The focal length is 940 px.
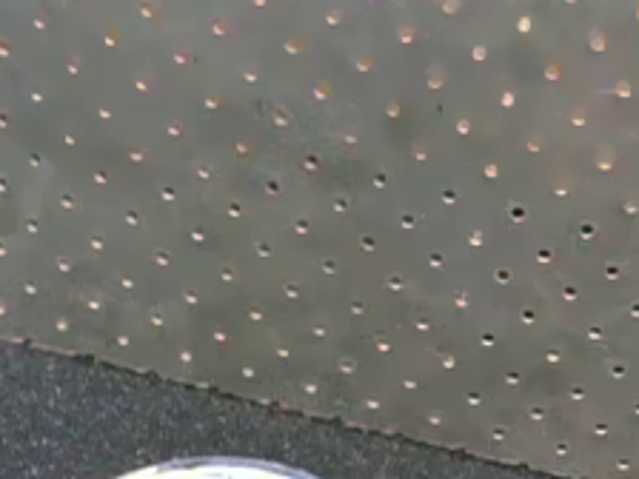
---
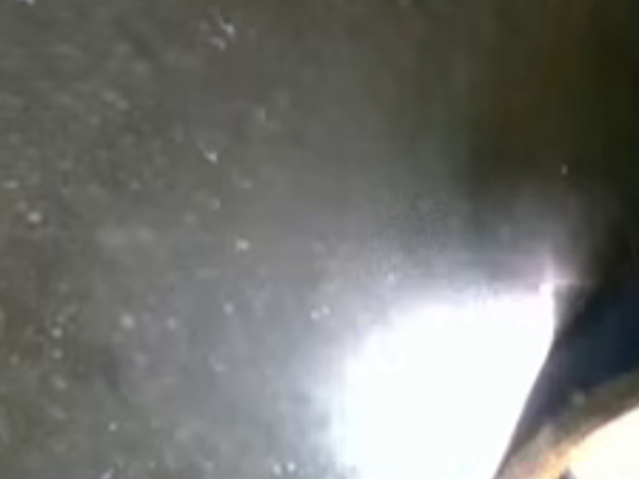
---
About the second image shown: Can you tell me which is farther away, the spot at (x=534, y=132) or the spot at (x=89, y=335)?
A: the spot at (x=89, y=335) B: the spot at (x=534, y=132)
A
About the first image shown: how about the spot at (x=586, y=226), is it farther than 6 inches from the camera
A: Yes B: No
A
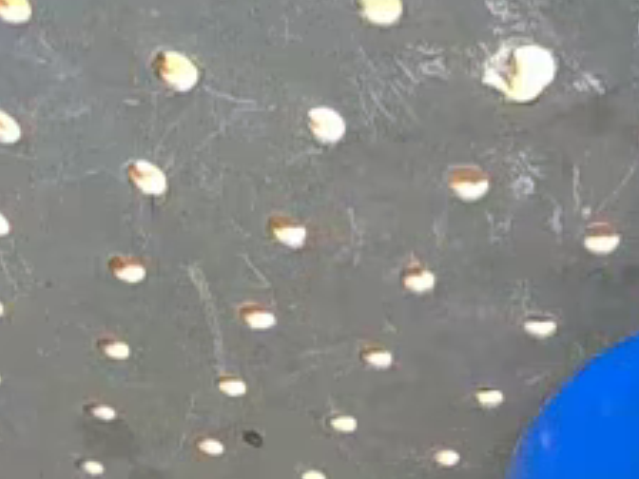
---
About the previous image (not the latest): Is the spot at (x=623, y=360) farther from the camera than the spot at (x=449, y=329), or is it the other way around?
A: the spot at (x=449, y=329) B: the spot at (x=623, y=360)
A
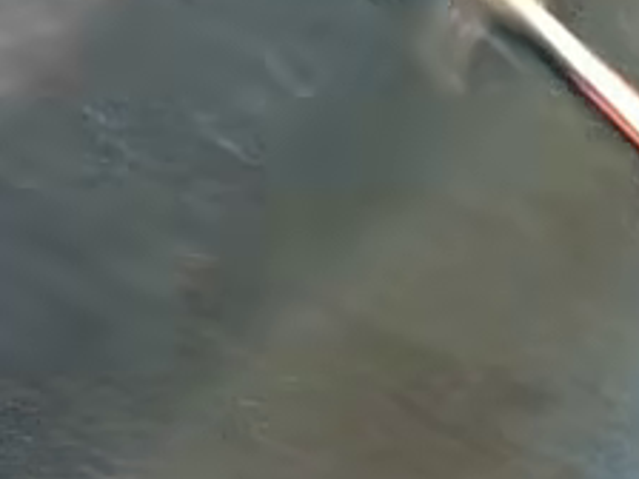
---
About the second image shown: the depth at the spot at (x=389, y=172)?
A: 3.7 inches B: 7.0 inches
B
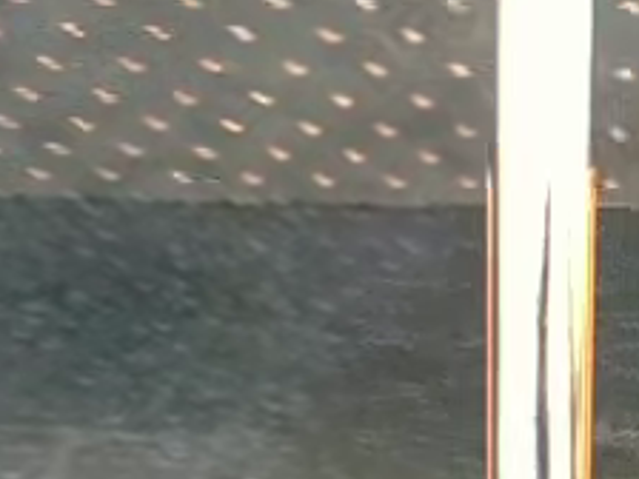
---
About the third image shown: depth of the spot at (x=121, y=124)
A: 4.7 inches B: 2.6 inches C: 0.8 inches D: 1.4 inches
A
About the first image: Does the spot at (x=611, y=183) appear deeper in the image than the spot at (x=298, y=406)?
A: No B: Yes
A
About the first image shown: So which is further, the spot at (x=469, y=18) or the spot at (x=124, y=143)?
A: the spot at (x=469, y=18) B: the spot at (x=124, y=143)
B
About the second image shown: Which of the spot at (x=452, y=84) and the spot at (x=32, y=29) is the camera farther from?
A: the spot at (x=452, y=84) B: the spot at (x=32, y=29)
B
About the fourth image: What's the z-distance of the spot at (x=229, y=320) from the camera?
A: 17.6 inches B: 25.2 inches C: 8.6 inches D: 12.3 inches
D
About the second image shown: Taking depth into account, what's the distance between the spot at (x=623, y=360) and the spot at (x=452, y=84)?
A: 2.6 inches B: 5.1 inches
A
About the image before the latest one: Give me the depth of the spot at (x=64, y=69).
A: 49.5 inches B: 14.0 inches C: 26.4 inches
B
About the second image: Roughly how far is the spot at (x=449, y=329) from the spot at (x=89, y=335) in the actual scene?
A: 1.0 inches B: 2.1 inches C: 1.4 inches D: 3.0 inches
D
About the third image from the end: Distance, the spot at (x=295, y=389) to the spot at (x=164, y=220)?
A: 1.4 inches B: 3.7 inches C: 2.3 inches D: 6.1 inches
A
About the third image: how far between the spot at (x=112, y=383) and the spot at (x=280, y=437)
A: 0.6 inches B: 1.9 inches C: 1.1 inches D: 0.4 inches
C
